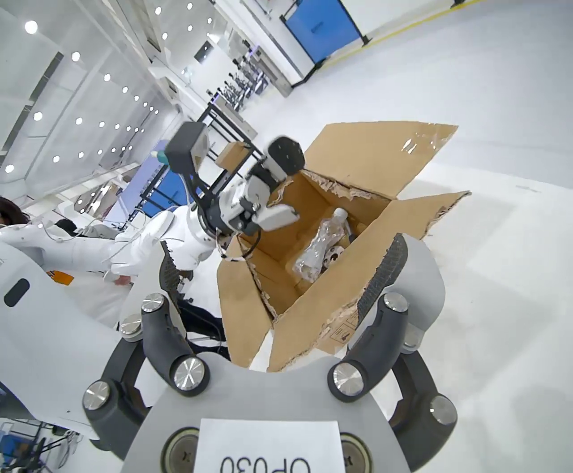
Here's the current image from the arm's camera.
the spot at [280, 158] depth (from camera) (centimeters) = 29.3
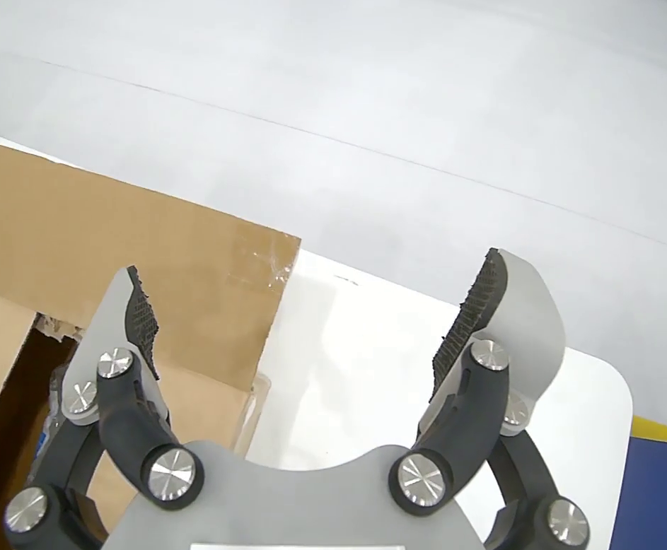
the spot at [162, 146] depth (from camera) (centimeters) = 119.7
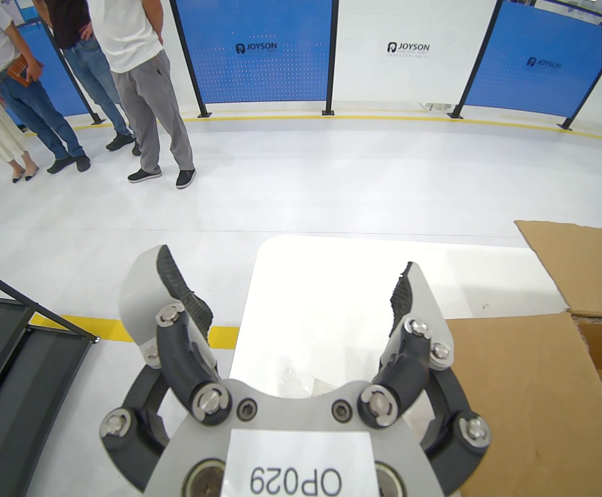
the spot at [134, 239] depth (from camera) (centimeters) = 138.9
